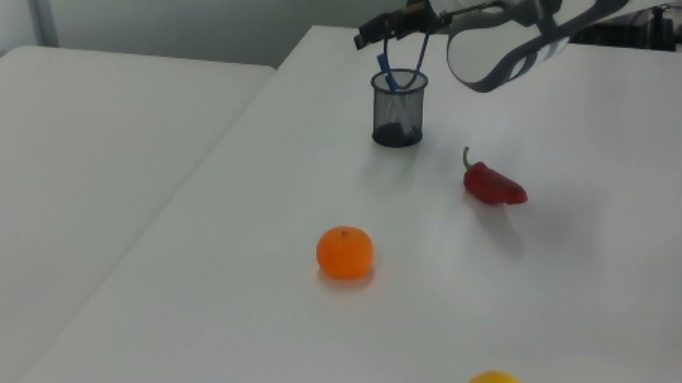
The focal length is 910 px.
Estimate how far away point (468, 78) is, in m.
1.161
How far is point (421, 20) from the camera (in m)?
1.303
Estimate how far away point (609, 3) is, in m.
1.010
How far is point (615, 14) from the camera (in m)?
1.025
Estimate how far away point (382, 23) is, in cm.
132.1
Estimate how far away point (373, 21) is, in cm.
133.4
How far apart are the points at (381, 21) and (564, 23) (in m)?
0.333
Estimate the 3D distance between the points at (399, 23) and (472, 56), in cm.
22.8
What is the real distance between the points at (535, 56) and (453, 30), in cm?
11.0
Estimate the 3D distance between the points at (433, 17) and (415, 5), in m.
0.034
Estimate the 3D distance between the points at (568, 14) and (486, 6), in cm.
19.9
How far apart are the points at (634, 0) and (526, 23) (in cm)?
12.2
